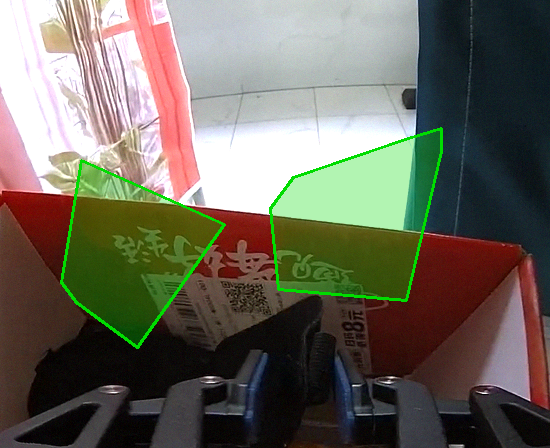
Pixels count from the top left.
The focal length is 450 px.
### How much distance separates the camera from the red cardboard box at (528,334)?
Approx. 6 in

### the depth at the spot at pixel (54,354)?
Approx. 11 in

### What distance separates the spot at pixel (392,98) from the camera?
Approx. 67 in

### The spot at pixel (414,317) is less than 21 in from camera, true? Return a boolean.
True

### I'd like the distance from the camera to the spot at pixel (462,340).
Approx. 8 in

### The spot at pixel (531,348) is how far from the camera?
Approx. 6 in

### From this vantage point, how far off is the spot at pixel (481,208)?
Approx. 11 in

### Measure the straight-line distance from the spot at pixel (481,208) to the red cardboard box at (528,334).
Approx. 6 in

